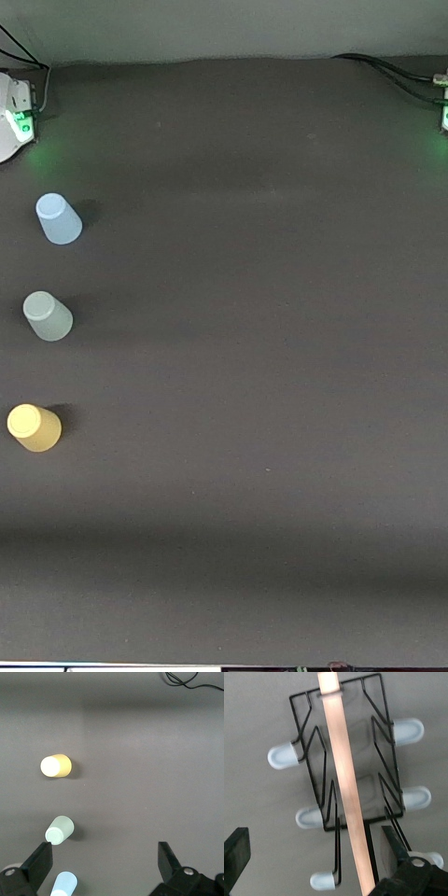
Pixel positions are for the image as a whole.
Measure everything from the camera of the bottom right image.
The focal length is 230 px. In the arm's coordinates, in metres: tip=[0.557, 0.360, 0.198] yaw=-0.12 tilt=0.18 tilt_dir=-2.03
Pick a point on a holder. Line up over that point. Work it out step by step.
Holder: at (393, 765)
Where the gripper would land: (322, 810)
Gap right in the picture ≈ 0.094 m
Gap up in the picture ≈ -0.006 m, ignoring height (the point only appears above the landing spot because of the viewpoint)
Picture right, in the arm's axes = (cos(yaw), sin(yaw)) = (cos(-0.12), sin(-0.12)) = (0.993, -0.120)
Picture up, in the arm's axes = (-sin(yaw), cos(yaw)) = (0.120, 0.993)
Move = gap right * picture right + gap up * picture up = 0.094 * (0.993, -0.120) + (-0.006) * (0.120, 0.993) = (0.093, -0.017) m
New position = tip + move = (0.557, 0.360) + (0.093, -0.017) = (0.650, 0.343) m
Length of the move = sqrt(0.093^2 + (-0.017)^2) = 0.095 m
Lined up before the move (within 0.02 m)? 0.095 >= 0.02, so no
